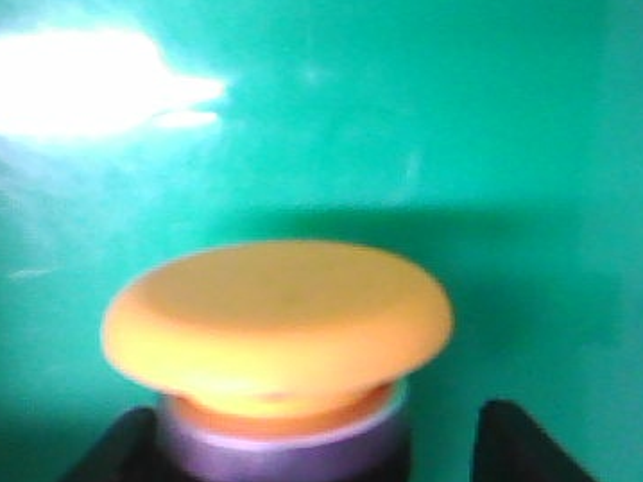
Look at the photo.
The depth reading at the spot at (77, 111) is 13 cm.
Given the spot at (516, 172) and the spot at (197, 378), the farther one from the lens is the spot at (516, 172).
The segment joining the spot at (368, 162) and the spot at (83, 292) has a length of 5 cm.
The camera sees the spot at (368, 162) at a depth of 14 cm.
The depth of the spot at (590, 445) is 15 cm.
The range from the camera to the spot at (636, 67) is 14 cm.
